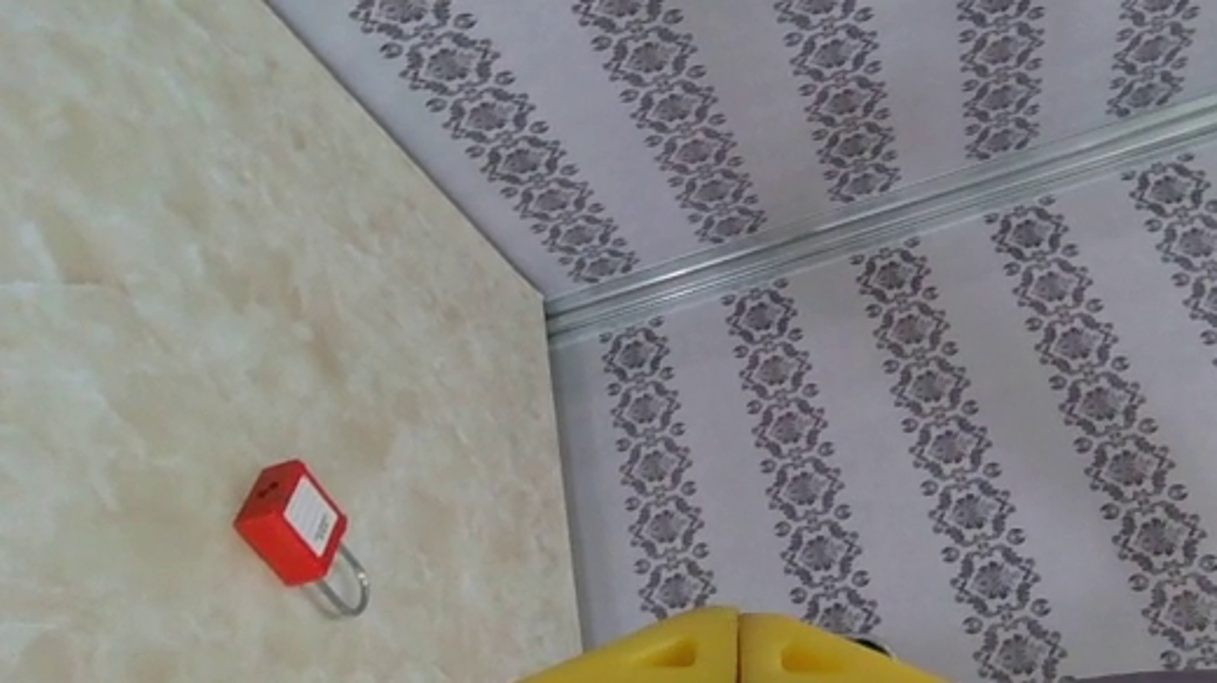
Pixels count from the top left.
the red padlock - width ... 4.0 cm
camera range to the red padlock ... 41.8 cm
